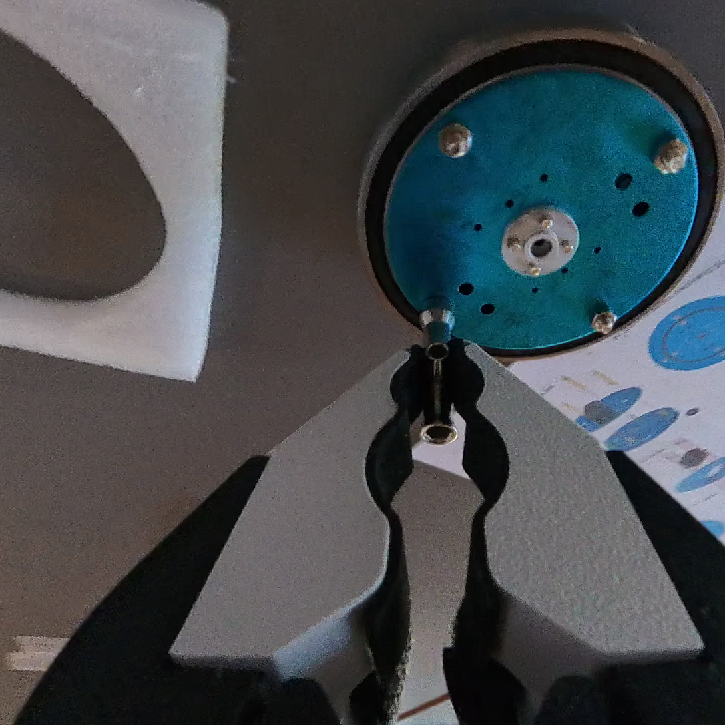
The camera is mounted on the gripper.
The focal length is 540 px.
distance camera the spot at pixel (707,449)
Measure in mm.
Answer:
240
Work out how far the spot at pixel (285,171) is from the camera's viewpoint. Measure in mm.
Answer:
160
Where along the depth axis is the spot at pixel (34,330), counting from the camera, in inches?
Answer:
7.6
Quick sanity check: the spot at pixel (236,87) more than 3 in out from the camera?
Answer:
yes
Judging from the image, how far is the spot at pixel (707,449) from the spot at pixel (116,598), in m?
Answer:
0.262
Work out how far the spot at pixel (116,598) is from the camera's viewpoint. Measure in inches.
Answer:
2.9
